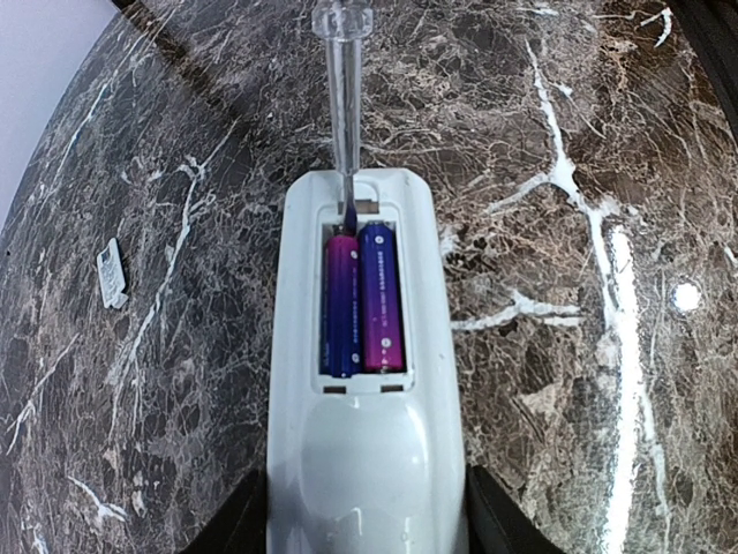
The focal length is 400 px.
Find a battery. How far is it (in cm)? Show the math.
Position in the image: (383, 357)
Endpoints: (361, 298), (399, 296)
Apparent span = sqrt((399 - 361)^2 + (298 - 296)^2) = 38 px
Physical span: about 1.0 cm
Distance from the camera = focal length * physical span / apparent span = 400 * 1.0 / 38 = 10.5 cm
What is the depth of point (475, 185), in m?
0.180
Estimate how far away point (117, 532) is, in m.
0.181
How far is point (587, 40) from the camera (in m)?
0.186
